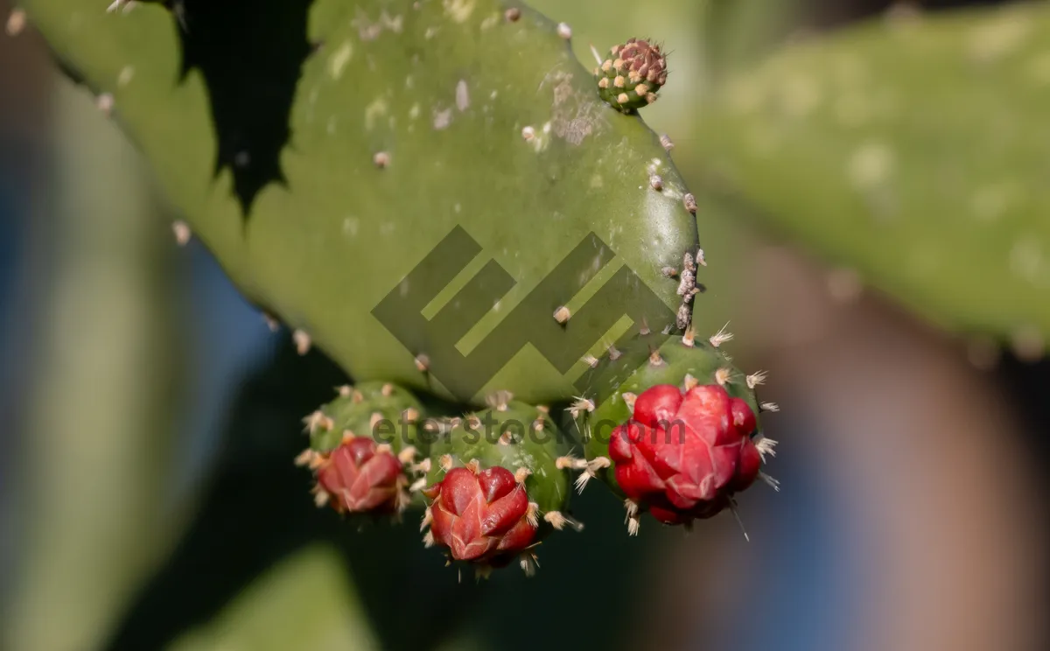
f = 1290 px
Prompt: Which is closer: the red cactus fruit seen at <686, 451>, the spot at <539, 403>?
Response: The red cactus fruit seen at <686, 451>.

Prompt: Which is closer: the unripe green fruit seen at <631, 74>, the spot at <230, 78>?
Response: The unripe green fruit seen at <631, 74>.

Prompt: Is the spot at <442, 177> or is the spot at <482, 483> the farther one from the camera?
Response: The spot at <442, 177>.

Prompt: Distance, the red cactus fruit seen at <686, 451> to the unripe green fruit seen at <631, 74>? [centimeters] A rough figure will do. Spell it out.
Response: Eight centimetres.

